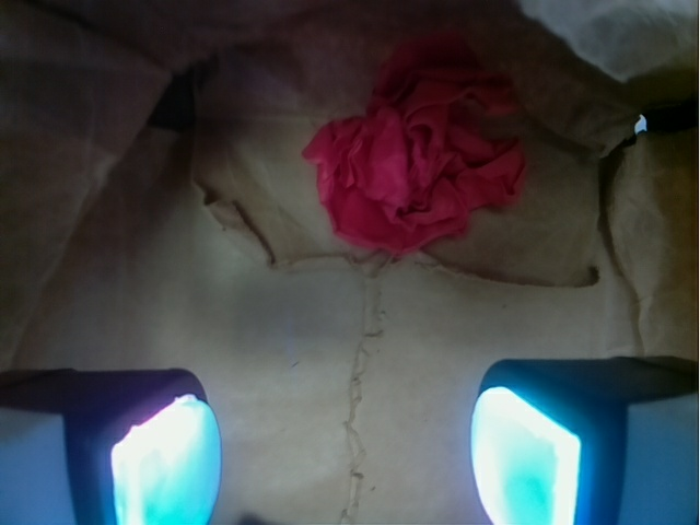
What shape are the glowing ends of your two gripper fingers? They are blocky with rounded edges.
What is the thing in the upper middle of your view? It is a crumpled piece of thin red material that looks like cloth.
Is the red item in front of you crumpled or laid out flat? It is crumpled up into a loose bunch.
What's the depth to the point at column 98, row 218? 11.3 centimeters.
